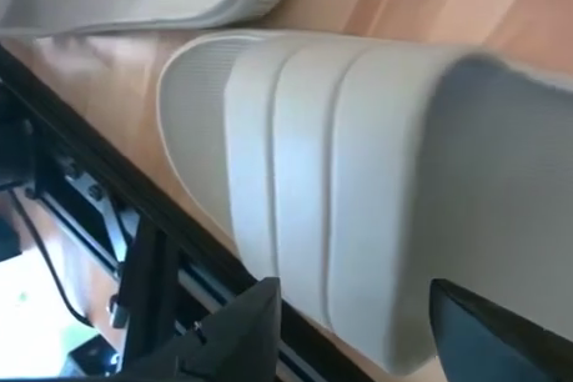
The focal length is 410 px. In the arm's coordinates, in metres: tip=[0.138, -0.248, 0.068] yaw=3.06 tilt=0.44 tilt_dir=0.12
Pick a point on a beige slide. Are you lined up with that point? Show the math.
Beige slide: at (395, 164)
Where the gripper would land: (365, 282)
Offset right in the image ≈ 0.007 m
Offset up in the image ≈ 0.036 m
Image right, in the arm's axes = (cos(yaw), sin(yaw)) = (cos(3.06), sin(3.06)) = (-0.997, 0.082)
Image up, in the arm's axes = (-sin(yaw), cos(yaw)) = (-0.082, -0.997)
Move = offset right * image right + offset up * image up = 0.007 * (-0.997, 0.082) + 0.036 * (-0.082, -0.997) = (-0.010, -0.035) m
Goal = tip + move = (0.138, -0.248) + (-0.010, -0.035) = (0.128, -0.283) m
Length of the move = sqrt((-0.010)^2 + (-0.035)^2) = 0.036 m
Lined up (within 0.02 m)? 0.036 >= 0.02, so no
